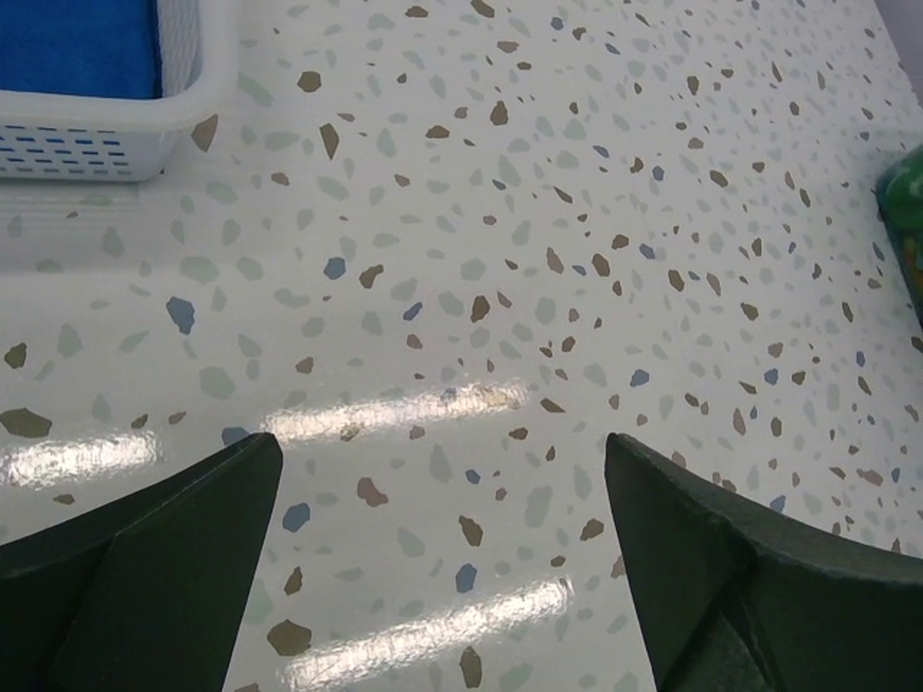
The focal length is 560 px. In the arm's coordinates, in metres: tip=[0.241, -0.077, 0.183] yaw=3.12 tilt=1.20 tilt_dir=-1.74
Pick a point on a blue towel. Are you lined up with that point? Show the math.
Blue towel: at (72, 43)
Going straight down, the gripper lands at: (337, 494)
Gap right in the image ≈ -0.162 m
Gap up in the image ≈ 0.228 m
Image right, in the arm's axes = (cos(yaw), sin(yaw)) = (cos(3.12), sin(3.12)) = (-1.000, 0.022)
Image up, in the arm's axes = (-sin(yaw), cos(yaw)) = (-0.022, -1.000)
Move = gap right * image right + gap up * image up = -0.162 * (-1.000, 0.022) + 0.228 * (-0.022, -1.000) = (0.157, -0.232) m
New position = tip + move = (0.241, -0.077) + (0.157, -0.232) = (0.398, -0.309) m
Distance to move = sqrt(0.157^2 + (-0.232)^2) = 0.280 m
Lined up (within 0.02 m)? 0.280 >= 0.02, so no
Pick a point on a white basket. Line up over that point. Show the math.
White basket: at (103, 146)
Going straight down, the gripper lands at: (337, 494)
Gap right in the image ≈ -0.126 m
Gap up in the image ≈ 0.143 m
Image right, in the arm's axes = (cos(yaw), sin(yaw)) = (cos(3.12), sin(3.12)) = (-1.000, 0.022)
Image up, in the arm's axes = (-sin(yaw), cos(yaw)) = (-0.022, -1.000)
Move = gap right * image right + gap up * image up = -0.126 * (-1.000, 0.022) + 0.143 * (-0.022, -1.000) = (0.123, -0.146) m
New position = tip + move = (0.241, -0.077) + (0.123, -0.146) = (0.364, -0.223) m
Distance to move = sqrt(0.123^2 + (-0.146)^2) = 0.191 m
Lined up before the move (within 0.02 m)? 0.191 >= 0.02, so no
